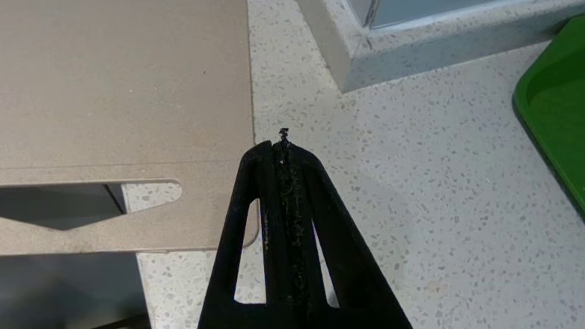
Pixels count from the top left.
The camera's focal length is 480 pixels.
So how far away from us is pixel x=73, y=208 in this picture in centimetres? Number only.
32.7
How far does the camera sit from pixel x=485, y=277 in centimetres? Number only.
32.8
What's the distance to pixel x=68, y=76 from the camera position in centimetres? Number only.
35.9
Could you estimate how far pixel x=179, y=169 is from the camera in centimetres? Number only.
33.5
